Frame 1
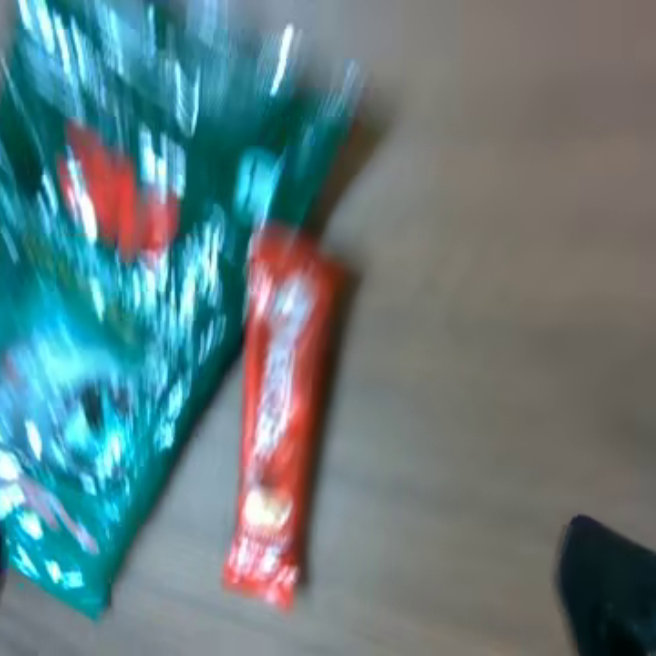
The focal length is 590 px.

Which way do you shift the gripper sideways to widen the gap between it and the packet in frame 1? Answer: Right.
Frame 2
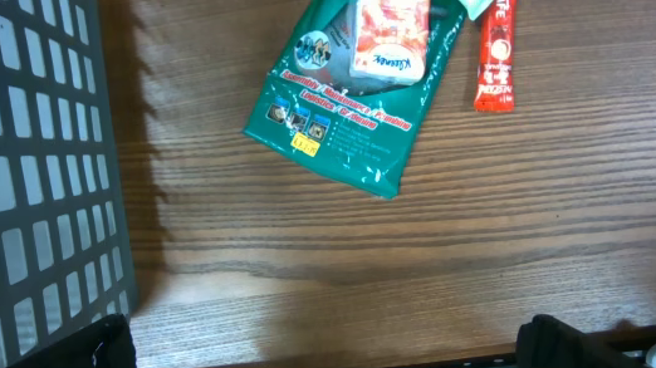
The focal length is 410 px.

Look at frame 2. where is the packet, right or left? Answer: Right.
